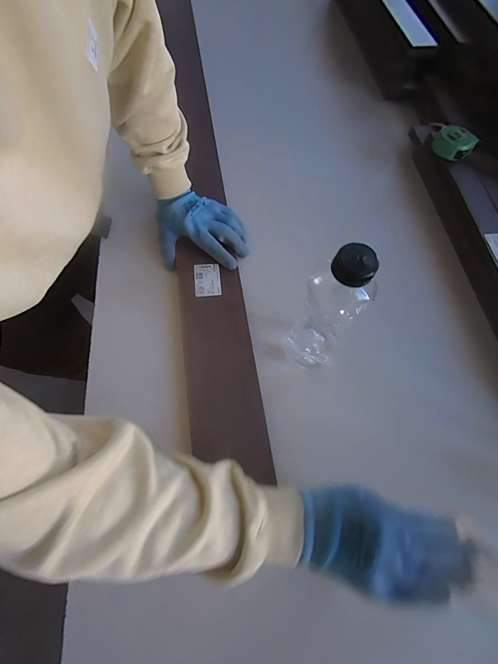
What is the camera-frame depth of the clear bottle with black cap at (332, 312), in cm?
39.8
